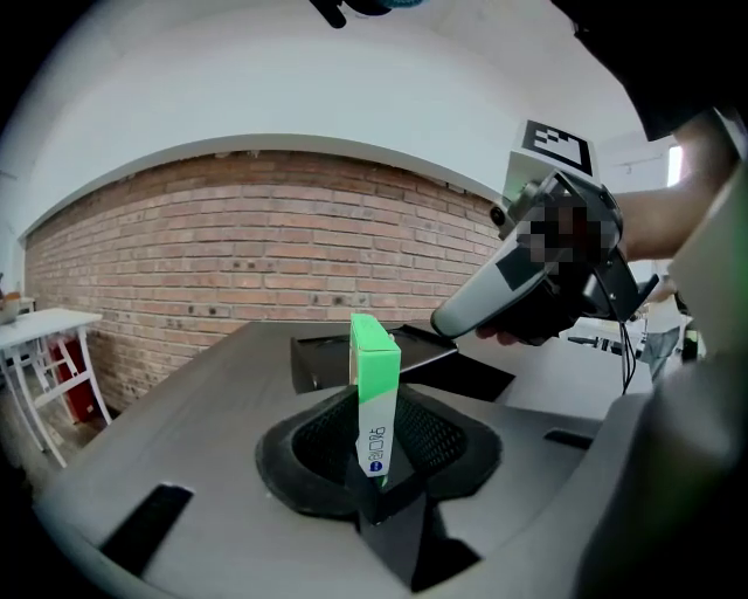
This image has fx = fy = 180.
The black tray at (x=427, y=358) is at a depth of 24.3 cm.
